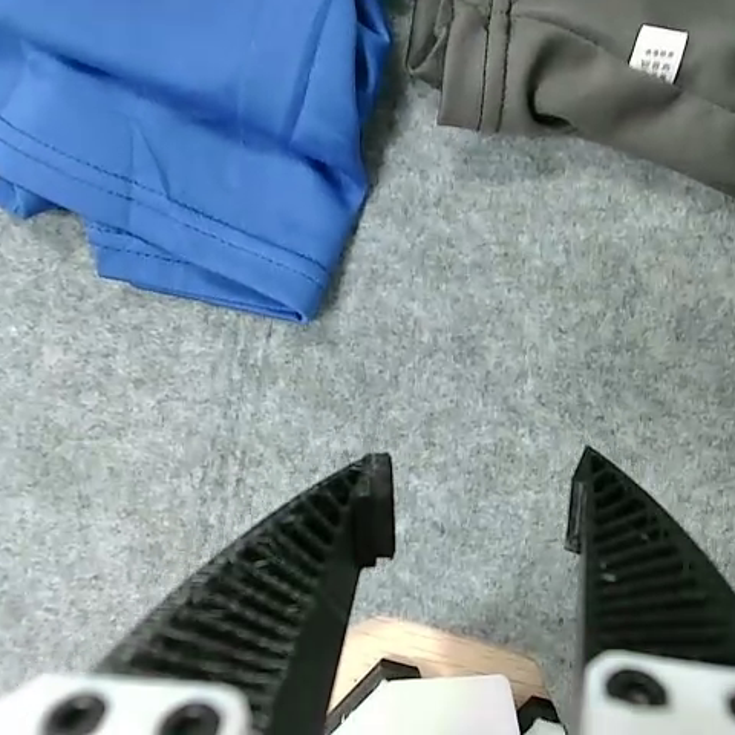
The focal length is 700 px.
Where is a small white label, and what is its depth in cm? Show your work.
Position in the image: (656, 49)
Endpoints: (634, 43), (682, 59)
Size in pixels = sqrt((682 - 634)**2 + (59 - 43)**2) = 51 px
Physical size ~ 1.6 cm
Distance from the camera = focal length * physical size / size in pixels = 700 * 1.6 / 51 = 22.0 cm
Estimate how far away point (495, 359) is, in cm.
23.5
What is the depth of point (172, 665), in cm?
8.0
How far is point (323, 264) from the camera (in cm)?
22.4
